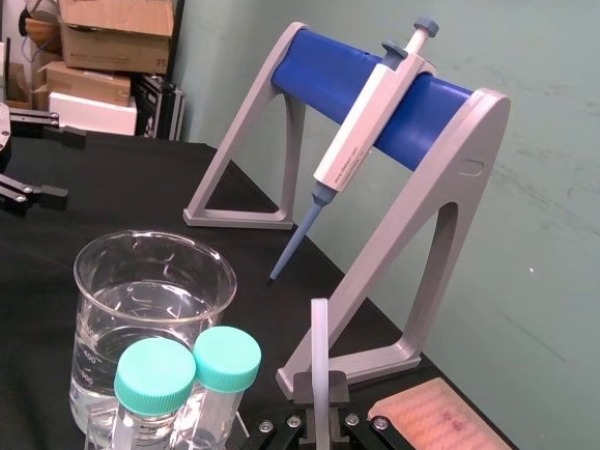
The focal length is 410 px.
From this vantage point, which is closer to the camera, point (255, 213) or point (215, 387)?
point (215, 387)

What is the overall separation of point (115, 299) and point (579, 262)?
601 mm

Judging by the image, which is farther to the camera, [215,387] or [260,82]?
[260,82]

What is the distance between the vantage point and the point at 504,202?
0.66 meters

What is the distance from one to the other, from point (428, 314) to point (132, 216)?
377 mm

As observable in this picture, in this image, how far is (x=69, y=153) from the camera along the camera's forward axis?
0.63 metres

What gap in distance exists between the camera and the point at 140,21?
1.65m

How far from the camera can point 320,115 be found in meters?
1.01

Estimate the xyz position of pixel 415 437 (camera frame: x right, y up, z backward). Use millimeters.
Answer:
(80, -147, -278)

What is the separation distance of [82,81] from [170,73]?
2.440 ft

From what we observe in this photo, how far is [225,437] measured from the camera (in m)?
0.22

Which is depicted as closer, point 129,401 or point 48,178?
point 129,401

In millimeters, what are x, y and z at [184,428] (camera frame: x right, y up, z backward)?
(-59, -104, -203)

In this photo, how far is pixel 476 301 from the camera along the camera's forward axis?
2.288 feet

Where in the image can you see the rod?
(319,344)

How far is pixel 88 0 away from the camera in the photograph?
1543 millimetres

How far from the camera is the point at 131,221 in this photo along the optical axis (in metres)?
0.51

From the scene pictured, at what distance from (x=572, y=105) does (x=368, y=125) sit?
428mm
